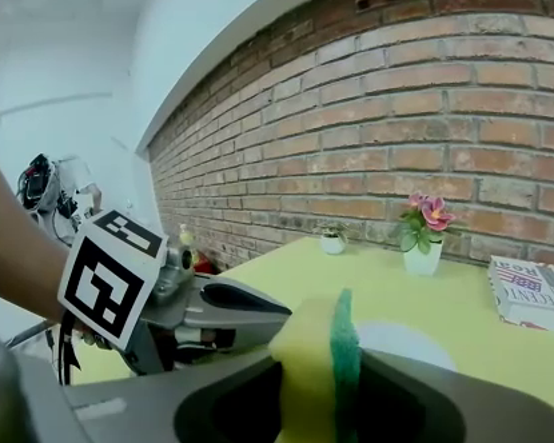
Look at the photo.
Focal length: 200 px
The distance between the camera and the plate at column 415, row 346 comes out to 5.9 in.
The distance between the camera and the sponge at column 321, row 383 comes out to 2.6 in.
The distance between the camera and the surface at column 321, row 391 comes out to 2.6 in.
